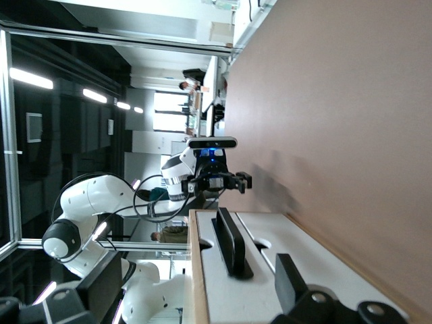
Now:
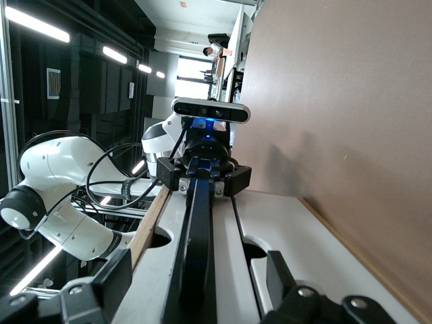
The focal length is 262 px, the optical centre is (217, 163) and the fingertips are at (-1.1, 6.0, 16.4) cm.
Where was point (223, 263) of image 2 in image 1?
[248, 253]
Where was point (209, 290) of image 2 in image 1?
[246, 266]
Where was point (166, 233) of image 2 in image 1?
[206, 242]
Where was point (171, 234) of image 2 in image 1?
[211, 242]
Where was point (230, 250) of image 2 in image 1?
[249, 247]
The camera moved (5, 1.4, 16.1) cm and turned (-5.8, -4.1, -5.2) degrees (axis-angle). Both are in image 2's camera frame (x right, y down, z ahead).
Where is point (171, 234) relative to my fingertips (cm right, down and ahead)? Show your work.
In image 1: (211, 242)
Lens distortion: small
With the camera's turn undone = (211, 242) rotated by (5.8, 4.1, 5.2) degrees = (224, 214)
Shift in x = 224 − 171 = 53 px
Pixels from centre = 224 − 217 = 7 px
Depth = (focal length × move right − pixels from centre × move ahead) / shift = (262 × 5 − 7 × 16.1) / 53 = (1310 − 112.7) / 53 = 1197.3 / 53 = 22.6 cm
Right of the camera = (x − centre x) × depth / focal length = (171 − 217) × 22.6 / 262 = -4.0 cm
Down from the camera = (y − centre y) × depth / focal length = (234 − 163) × 22.6 / 262 = 6.1 cm
From the fingertips = (right, down, depth) − fingertips = (-4.0, 6.1, 22.6) − (-1.1, 6.0, 16.4) = (-2.9, 0.1, 6.2) cm
Between the fingers? no
